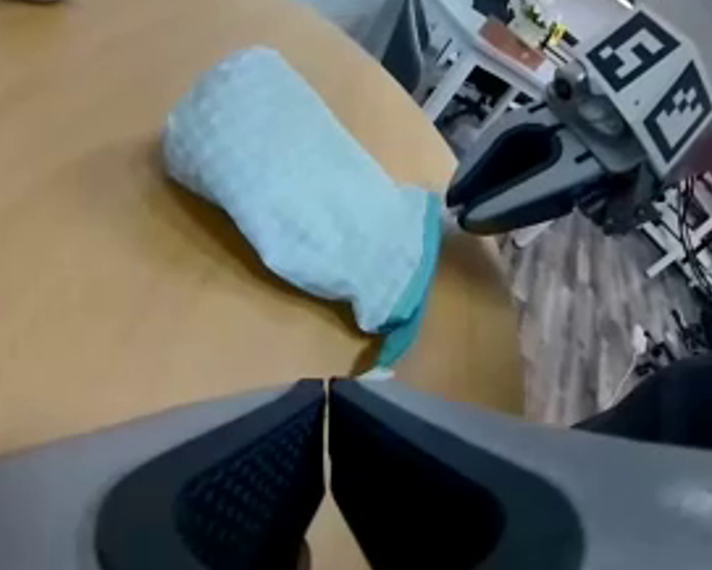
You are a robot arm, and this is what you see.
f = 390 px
What is the distance between the camera and the pouch at (285, 190)? It may not be in the frame, in which case answer skip.
0.202m
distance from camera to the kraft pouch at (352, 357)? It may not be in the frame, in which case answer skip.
skip
